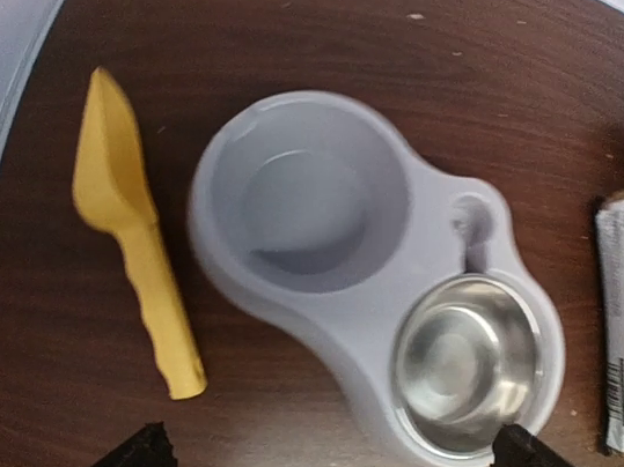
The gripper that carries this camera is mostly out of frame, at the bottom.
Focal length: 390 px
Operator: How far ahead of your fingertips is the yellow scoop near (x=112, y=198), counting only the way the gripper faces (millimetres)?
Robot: Around 134 millimetres to go.
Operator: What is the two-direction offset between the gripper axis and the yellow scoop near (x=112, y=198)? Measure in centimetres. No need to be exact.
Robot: Move the gripper 13 centimetres left and 3 centimetres up.
